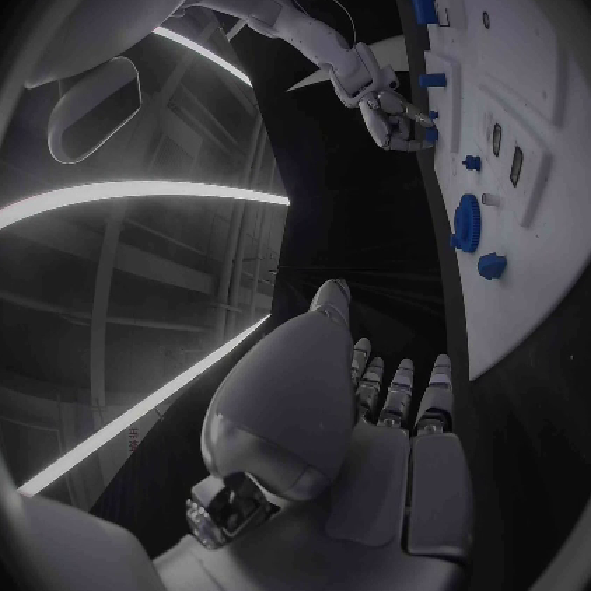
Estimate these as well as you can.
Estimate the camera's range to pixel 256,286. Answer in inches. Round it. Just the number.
100
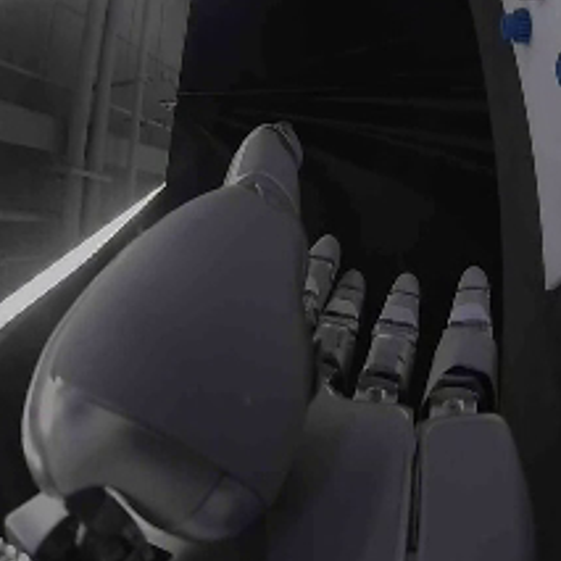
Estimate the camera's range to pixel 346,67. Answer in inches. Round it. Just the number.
43
